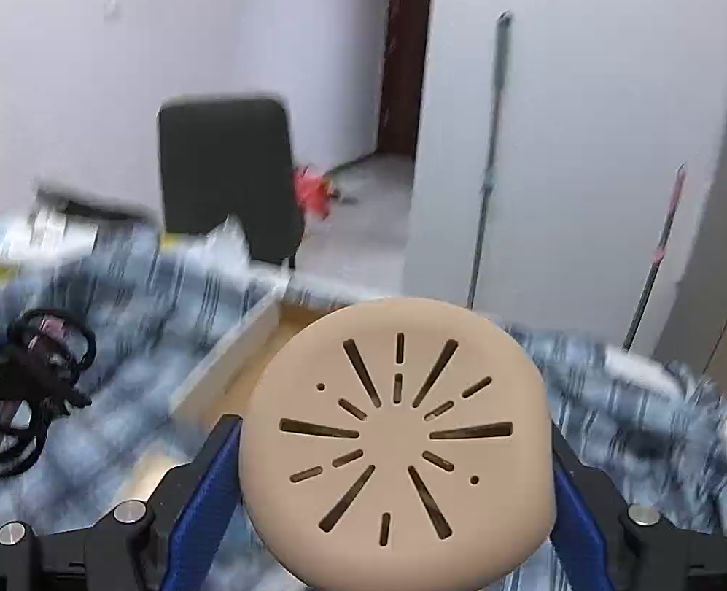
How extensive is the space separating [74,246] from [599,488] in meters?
0.619

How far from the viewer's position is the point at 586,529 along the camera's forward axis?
0.067 meters

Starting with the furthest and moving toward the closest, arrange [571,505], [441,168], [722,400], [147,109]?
[147,109] > [441,168] > [722,400] > [571,505]

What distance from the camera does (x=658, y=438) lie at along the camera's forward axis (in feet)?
0.994

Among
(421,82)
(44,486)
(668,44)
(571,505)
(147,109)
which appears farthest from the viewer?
(421,82)

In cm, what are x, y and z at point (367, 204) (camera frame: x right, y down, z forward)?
(2.4, -63.8, 310.8)

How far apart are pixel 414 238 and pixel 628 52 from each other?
0.950 meters

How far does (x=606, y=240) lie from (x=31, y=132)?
2.062m

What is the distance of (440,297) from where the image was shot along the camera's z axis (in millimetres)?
1599

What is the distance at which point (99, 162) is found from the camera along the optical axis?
5.341ft

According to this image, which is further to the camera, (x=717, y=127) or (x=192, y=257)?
(x=717, y=127)

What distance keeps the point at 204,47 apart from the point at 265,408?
2.384 meters

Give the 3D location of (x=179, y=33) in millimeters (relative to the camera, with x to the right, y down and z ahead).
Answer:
(-892, -1255, 1757)

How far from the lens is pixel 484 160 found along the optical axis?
52.25 inches

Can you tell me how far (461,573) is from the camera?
77 millimetres

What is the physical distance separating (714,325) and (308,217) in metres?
2.245

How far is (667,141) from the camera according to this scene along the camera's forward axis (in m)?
1.044

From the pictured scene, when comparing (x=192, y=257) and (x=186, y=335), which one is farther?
(x=192, y=257)

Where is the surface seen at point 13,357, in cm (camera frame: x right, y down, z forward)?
(-12.9, 2.2, 12.6)

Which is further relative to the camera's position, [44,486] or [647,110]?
[647,110]

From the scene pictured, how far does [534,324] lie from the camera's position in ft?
4.863

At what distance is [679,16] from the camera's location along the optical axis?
2.808ft
